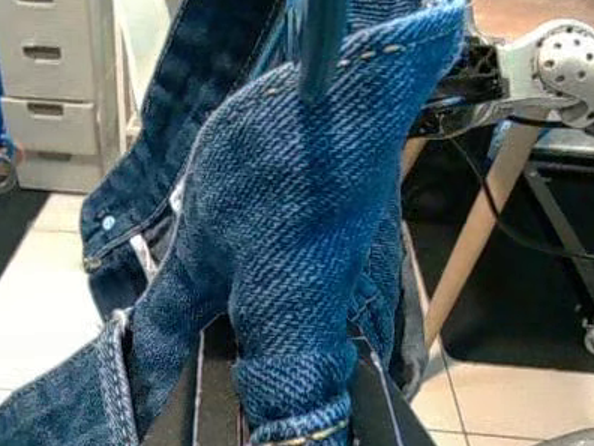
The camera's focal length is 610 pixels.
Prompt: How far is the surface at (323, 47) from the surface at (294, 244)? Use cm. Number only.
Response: 2.3

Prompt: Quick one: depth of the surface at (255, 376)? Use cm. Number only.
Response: 7.3

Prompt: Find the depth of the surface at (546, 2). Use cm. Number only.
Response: 96.6

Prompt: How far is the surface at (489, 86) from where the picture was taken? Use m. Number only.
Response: 0.407

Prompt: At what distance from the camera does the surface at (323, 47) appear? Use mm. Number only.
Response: 64

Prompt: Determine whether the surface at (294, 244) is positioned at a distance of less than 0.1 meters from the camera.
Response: yep

